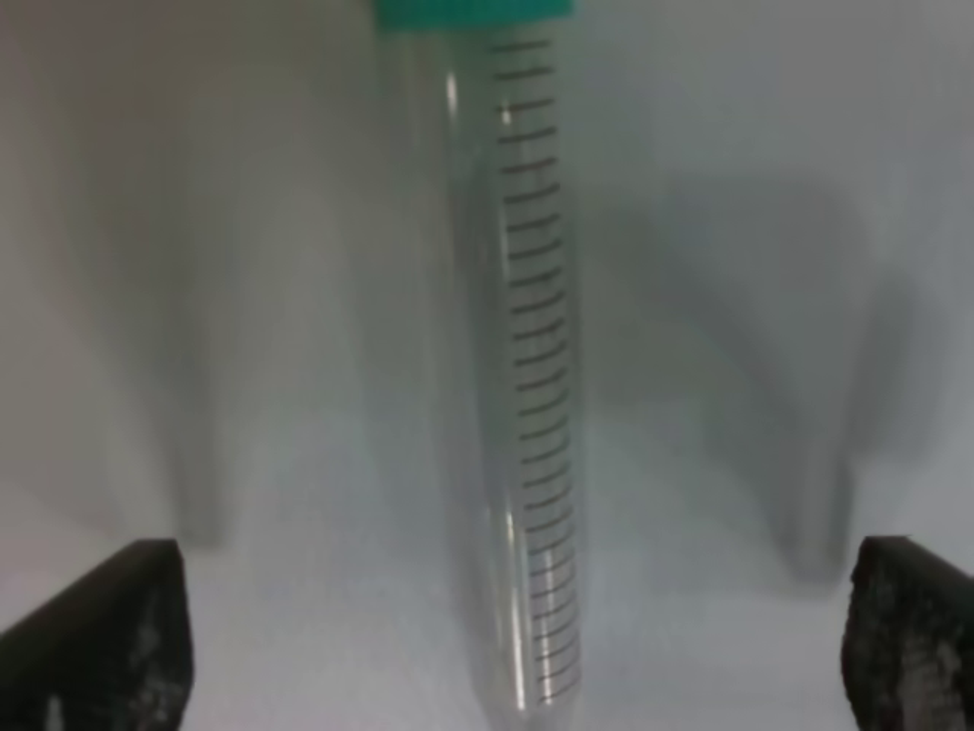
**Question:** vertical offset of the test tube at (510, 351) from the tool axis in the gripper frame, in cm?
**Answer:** Should be 2.7 cm up.

